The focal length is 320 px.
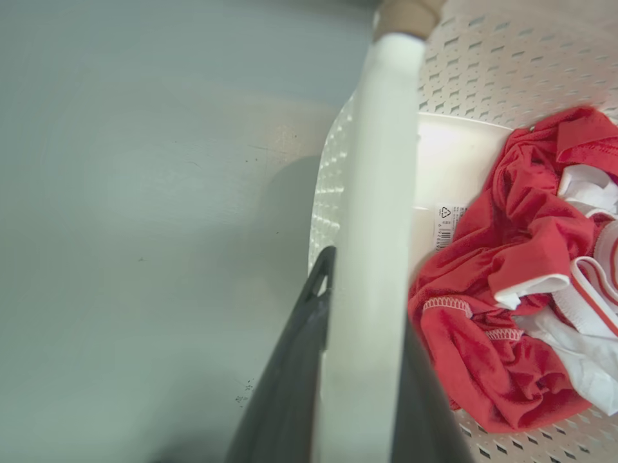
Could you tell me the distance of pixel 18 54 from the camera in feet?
0.54

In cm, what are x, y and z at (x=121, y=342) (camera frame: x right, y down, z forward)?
(-9.9, 5.9, 17.5)

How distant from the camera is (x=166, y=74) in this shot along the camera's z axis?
178 millimetres

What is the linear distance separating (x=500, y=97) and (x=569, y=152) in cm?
6.0

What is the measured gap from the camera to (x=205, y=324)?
18.5 cm

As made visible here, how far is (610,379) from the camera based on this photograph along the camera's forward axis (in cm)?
13.7

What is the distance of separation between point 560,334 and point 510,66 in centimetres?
14.7

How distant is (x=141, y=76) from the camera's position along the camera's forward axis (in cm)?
17.6

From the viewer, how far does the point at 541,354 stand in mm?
155

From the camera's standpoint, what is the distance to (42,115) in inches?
6.57

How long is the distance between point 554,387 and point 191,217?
0.22 meters

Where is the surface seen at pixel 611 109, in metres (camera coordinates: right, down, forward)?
(0.193, -0.079, 0.177)

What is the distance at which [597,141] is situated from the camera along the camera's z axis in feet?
0.56

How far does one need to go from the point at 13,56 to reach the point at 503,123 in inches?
10.73

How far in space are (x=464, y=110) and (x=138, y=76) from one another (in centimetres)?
18.5

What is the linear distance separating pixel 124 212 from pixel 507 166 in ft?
0.73

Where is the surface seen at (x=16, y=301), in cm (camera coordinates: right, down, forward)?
(-14.3, 3.5, 16.3)

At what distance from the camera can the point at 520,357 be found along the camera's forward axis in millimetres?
155
